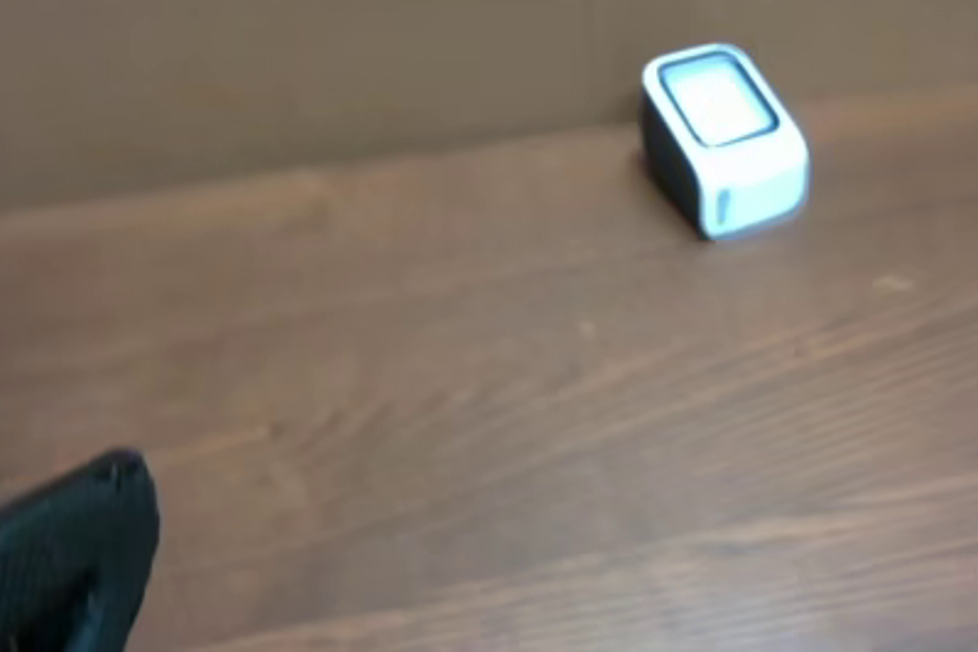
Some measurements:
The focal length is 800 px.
Q: To pick up the white barcode scanner at <719, 133>, how wide is it across?
A: 52 mm
B: 74 mm
C: 105 mm
A: C: 105 mm
Q: What's the camera depth reading for the white barcode scanner at <719, 133>?
A: 1226 mm
B: 256 mm
C: 2685 mm
D: 560 mm
A: D: 560 mm
